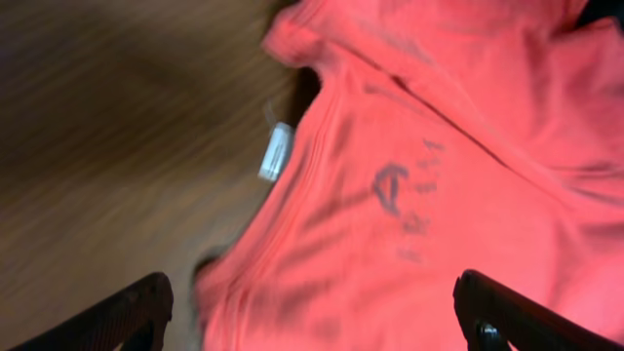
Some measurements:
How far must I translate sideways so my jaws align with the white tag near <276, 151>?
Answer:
0.024 m left
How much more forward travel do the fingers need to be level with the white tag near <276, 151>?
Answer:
0.118 m
